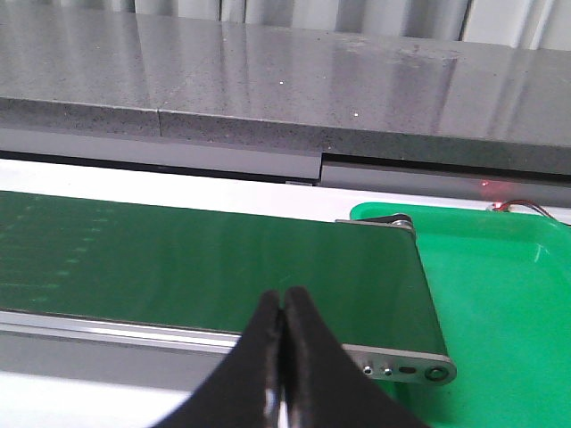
Taking depth into account, the surface at x=407, y=168 and the surface at x=41, y=270 are 0.451 meters apart.
The distance between the lens and the surface at x=154, y=113 is 0.570 meters.
Of the pair the surface at x=18, y=291 and the surface at x=407, y=168, the one farther out is the surface at x=407, y=168.
The difference in camera distance, the surface at x=41, y=270 minus the surface at x=295, y=310, is 0.248 meters.
From the surface at x=478, y=153 to the surface at x=18, y=291 it is 0.525 meters.
